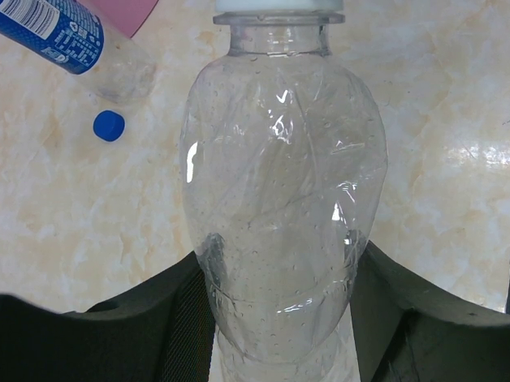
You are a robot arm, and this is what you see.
Is the blue cap seen at (110, 122) more than 6 cm wide from edge to edge? Write 1 for yes and 0 for no.
0
The bottle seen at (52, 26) doesn't move. Which direction in the frame, up or down, does the blue cap seen at (110, 122) have to travel to reach it?
up
Should the blue cap seen at (110, 122) be moved right or left so that it lands in the horizontal middle of the photo?
right
